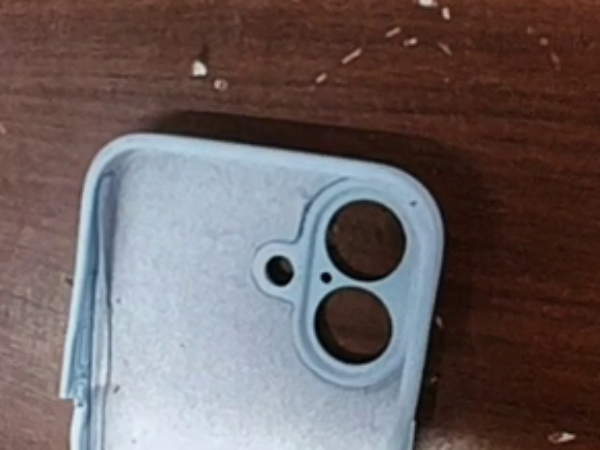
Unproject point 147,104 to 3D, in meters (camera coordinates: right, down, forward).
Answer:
(-0.033, -0.026, 0.149)

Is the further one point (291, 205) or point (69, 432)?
point (69, 432)

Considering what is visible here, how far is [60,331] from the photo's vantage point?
0.164 m

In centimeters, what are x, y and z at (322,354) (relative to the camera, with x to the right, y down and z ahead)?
(0.5, 2.6, 14.1)

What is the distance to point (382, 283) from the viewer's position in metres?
0.136

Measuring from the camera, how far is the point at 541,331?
0.131 meters

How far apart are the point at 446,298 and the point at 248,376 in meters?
0.045

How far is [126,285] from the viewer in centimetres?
15.2

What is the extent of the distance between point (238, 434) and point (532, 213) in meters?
0.078

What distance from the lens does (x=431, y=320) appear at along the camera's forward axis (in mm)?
135

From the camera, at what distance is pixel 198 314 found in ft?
0.487

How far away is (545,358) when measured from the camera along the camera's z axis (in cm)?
13.2

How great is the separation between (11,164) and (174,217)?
0.048 metres

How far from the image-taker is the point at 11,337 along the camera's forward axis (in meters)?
0.169

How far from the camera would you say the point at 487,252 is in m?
0.132

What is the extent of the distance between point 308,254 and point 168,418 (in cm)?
5.2

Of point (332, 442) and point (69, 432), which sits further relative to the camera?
point (69, 432)

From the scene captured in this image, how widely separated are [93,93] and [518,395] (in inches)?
4.44

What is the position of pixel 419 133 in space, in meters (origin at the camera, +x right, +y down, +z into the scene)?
(0.023, -0.018, 0.133)

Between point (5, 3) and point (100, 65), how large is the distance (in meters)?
0.034
